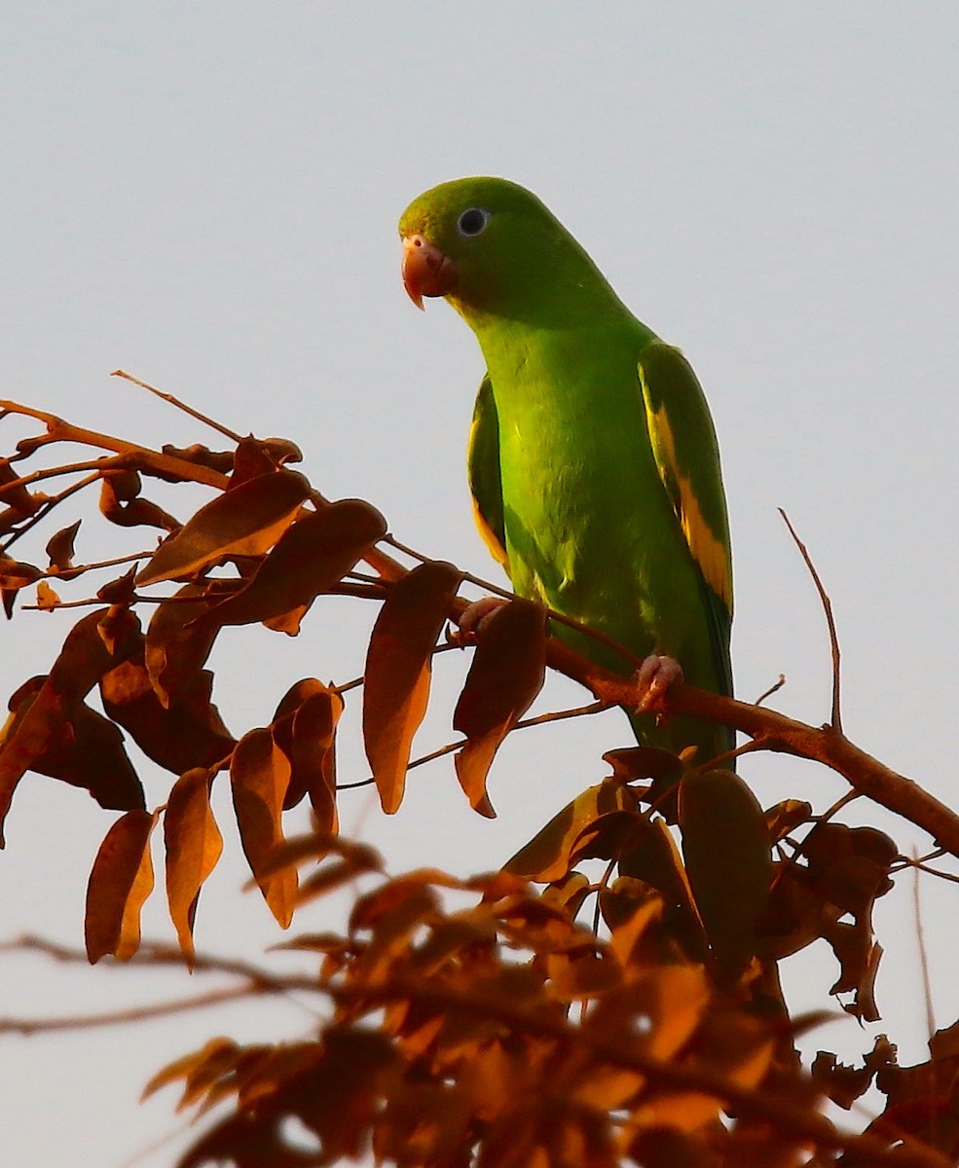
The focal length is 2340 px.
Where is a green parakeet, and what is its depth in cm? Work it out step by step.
Pixel: (582, 444)
Opposite edges: (465, 182), (722, 748)
Apparent size = sqrt((722 - 465)^2 + (748 - 182)^2) = 622 px
Actual size ≈ 15.5 cm
Depth = focal length * actual size / apparent size = 2340 * 15.5 / 622 = 58.3 cm
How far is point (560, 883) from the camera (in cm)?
40.9
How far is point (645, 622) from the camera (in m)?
0.570
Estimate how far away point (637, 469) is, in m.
0.574
